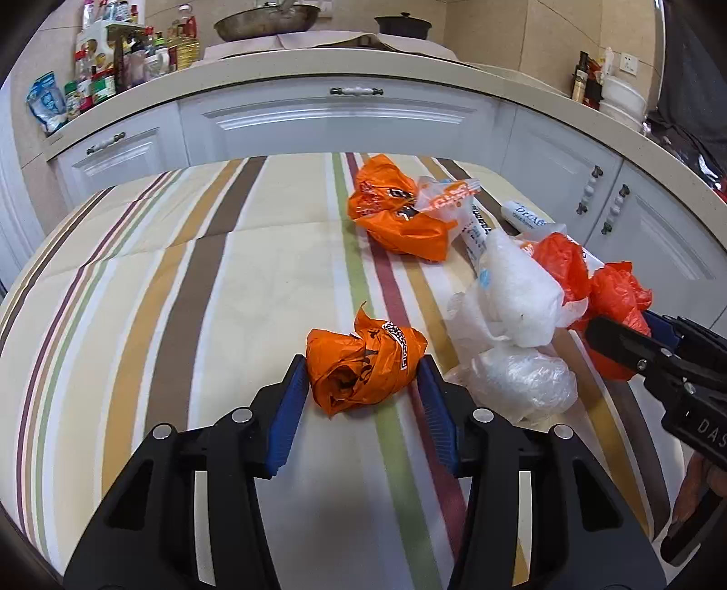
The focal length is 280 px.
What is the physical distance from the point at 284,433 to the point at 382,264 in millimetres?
143

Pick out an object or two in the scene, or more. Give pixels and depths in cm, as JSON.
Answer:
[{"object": "small crumpled orange bag", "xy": [364, 367], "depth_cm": 10.2}, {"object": "striped cloth", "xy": [181, 281], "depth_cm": 17.7}]

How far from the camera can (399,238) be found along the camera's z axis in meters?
0.184

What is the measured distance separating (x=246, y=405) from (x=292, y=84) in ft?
1.961

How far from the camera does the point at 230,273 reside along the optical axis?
0.186 m

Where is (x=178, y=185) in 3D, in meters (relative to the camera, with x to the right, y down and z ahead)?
(-0.256, -0.148, 0.302)

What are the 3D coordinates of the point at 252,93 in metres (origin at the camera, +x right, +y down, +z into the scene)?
(-0.233, -0.416, 0.439)

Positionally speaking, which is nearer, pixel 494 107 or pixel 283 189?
pixel 283 189

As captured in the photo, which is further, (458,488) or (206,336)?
(206,336)

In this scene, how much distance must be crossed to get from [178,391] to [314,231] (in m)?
0.160

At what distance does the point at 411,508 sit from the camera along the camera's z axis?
0.094m

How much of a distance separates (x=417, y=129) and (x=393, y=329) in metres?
0.660

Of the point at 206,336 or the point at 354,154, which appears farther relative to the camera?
the point at 354,154

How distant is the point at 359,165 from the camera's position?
34.1cm

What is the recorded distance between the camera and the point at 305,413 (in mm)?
124

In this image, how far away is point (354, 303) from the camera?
0.174 m

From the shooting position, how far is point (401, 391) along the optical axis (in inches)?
5.33

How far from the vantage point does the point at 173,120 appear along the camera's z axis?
0.405 m
